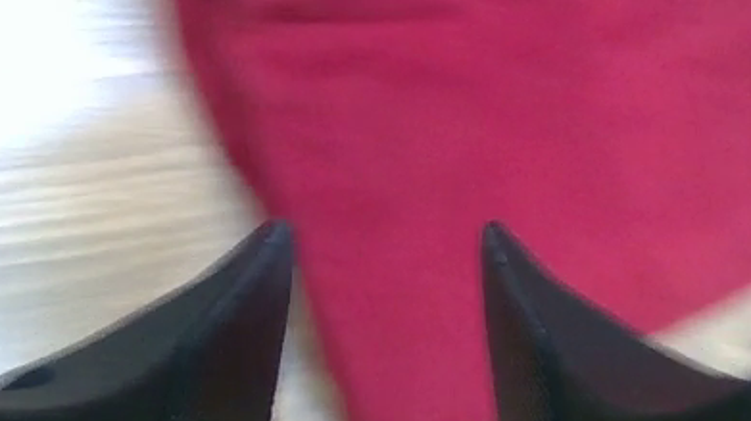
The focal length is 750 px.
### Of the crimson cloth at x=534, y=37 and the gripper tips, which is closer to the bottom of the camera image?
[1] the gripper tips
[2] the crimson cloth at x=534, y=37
[1] the gripper tips

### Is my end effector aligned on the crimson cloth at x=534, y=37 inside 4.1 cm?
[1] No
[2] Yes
[1] No

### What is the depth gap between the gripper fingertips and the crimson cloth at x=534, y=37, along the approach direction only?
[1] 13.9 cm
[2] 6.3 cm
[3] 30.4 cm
[1] 13.9 cm

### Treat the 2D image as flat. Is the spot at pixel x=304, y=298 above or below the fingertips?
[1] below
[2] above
[1] below

